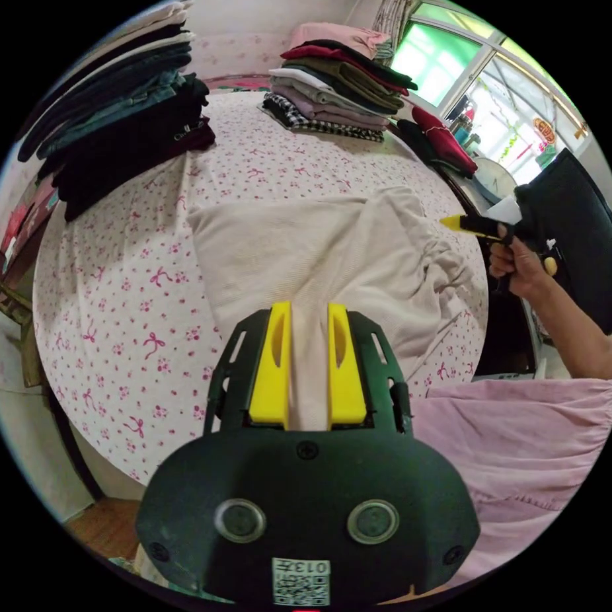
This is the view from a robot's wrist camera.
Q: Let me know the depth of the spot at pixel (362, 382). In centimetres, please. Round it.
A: 7 centimetres
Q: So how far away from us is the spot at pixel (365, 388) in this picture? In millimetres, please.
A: 70 millimetres
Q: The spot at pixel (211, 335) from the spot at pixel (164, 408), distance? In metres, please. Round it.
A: 0.11 metres
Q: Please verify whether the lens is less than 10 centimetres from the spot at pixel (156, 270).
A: Nope
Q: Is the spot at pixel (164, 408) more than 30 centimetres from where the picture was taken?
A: Nope
